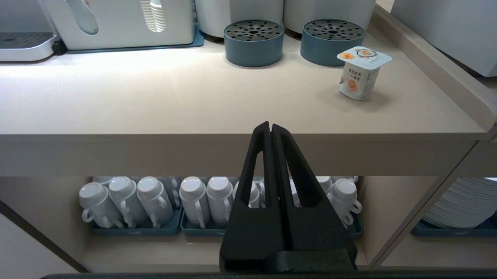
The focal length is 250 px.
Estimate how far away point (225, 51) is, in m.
0.553
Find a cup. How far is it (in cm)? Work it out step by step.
Position in the image: (361, 74)
Edges: (342, 94), (369, 49)
Apparent size = √((369 − 342)² + (94 − 49)²) = 52 px
True size ≈ 7.8 cm
Distance = focal length × true size ÷ apparent size = 250 × 7.8 ÷ 52 = 37.5 cm
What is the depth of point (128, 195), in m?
0.698
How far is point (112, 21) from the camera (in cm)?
52.6
